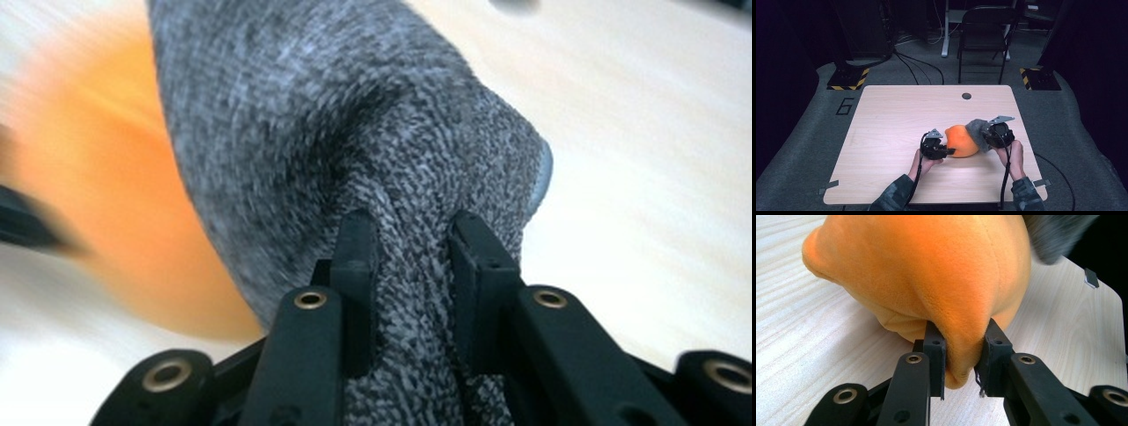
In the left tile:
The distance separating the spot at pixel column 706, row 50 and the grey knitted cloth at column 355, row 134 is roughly 38.7 cm.
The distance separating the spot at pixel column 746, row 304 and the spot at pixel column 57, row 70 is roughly 47.2 cm.
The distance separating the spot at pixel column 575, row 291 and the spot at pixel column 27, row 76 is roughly 38.4 cm.
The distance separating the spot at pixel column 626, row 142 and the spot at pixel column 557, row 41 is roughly 10.4 cm.
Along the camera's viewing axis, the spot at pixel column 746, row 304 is 23.0 cm out.
